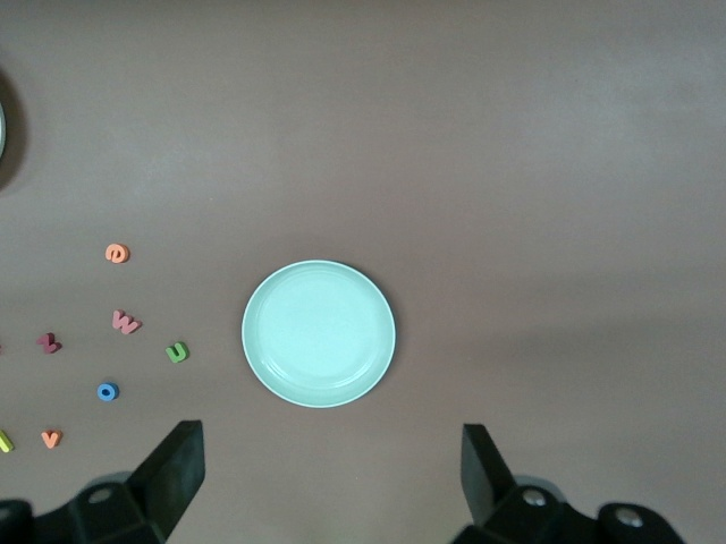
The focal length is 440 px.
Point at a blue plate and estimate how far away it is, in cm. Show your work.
Pixel: (319, 328)
Edges: (242, 334), (395, 334)
Apparent size = 395 − 242 = 153 px
Actual size ≈ 19.9 cm
Distance = focal length × actual size / apparent size = 440 × 19.9 / 153 = 57.2 cm
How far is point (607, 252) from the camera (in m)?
0.565
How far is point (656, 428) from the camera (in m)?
0.604
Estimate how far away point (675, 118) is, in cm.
53.5
